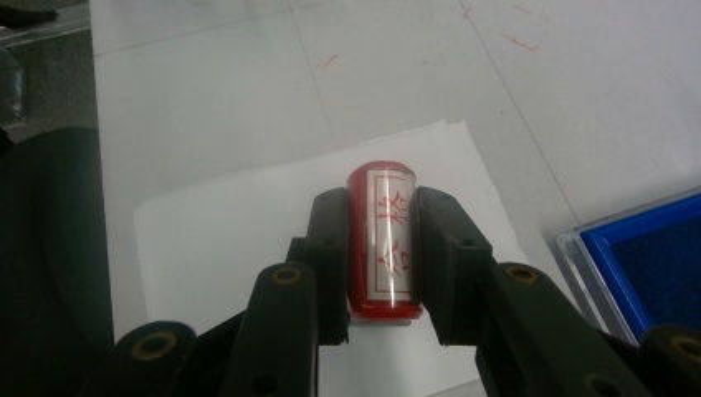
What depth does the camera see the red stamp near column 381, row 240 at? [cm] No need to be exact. approx. 9 centimeters
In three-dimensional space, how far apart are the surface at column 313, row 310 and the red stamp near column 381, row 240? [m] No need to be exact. approx. 0.03 meters
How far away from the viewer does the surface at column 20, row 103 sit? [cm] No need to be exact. approx. 90 centimeters
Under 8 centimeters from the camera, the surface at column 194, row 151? no
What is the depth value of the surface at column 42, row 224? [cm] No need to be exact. approx. 23 centimeters
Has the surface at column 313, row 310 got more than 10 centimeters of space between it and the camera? no
